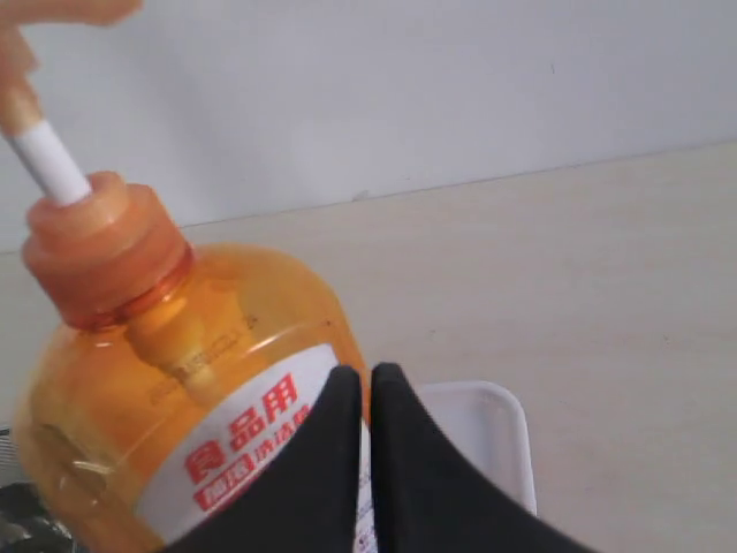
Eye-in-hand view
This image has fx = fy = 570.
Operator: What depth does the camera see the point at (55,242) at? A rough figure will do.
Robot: Roughly 14 cm.
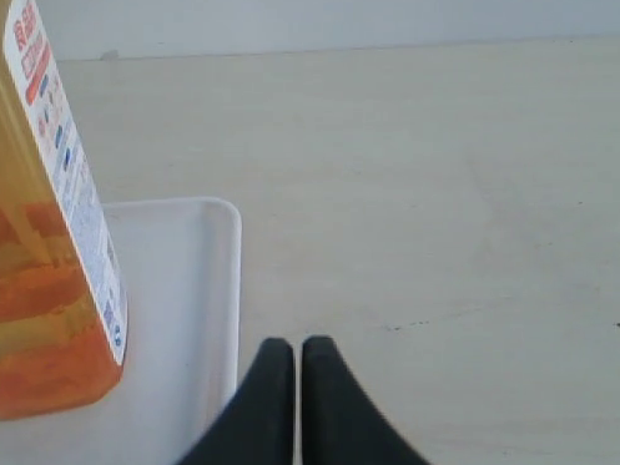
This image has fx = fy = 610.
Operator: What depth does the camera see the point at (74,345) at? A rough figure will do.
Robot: Roughly 29 cm.
